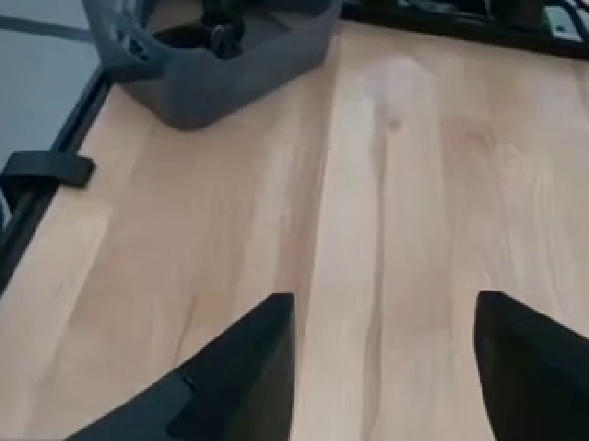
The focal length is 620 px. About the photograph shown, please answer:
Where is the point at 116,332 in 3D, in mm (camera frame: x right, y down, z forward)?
(-104, 66, 369)

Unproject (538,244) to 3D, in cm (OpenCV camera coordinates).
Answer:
(17.7, 1.7, 44.3)

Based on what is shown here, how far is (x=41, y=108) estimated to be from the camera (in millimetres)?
1727

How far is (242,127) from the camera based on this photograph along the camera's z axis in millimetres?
499

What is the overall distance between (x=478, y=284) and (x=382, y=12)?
1.037 feet

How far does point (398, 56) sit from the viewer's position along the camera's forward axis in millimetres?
585

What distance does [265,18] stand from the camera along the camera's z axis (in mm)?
556

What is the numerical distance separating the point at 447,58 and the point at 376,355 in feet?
1.10

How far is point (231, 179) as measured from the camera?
45.9 cm

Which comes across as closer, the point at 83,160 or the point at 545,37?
the point at 83,160

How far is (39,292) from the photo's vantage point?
38.3 cm

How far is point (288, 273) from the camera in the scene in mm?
408

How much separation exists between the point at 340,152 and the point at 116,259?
190 millimetres

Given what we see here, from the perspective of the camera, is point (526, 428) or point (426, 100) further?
point (426, 100)

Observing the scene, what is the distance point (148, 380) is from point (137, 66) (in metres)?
0.24

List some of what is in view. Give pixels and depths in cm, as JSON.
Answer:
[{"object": "grey bin", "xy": [210, 54], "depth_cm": 44.0}]

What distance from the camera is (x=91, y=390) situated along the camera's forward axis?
345mm

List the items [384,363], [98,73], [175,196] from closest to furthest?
[384,363], [175,196], [98,73]
